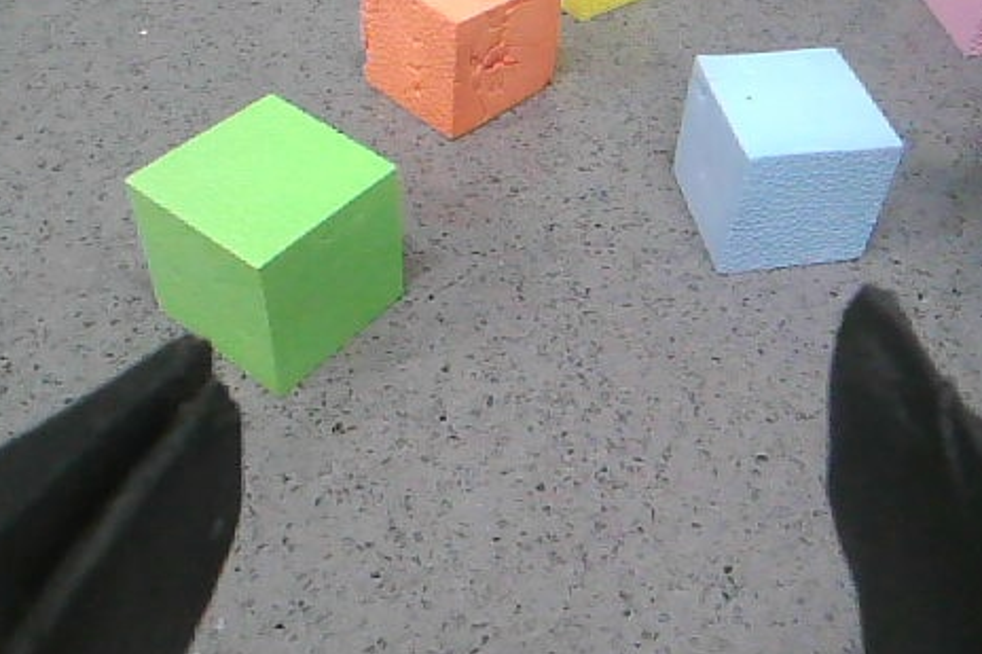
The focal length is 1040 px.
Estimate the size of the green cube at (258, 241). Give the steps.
Physical size ≈ 8.9 cm
Edges: (172, 314), (369, 150)
Size in the image = √((369 - 172)² + (314 - 150)²) = 256 px
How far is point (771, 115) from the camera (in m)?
0.38
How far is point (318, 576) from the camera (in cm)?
29.8
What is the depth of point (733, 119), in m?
0.37
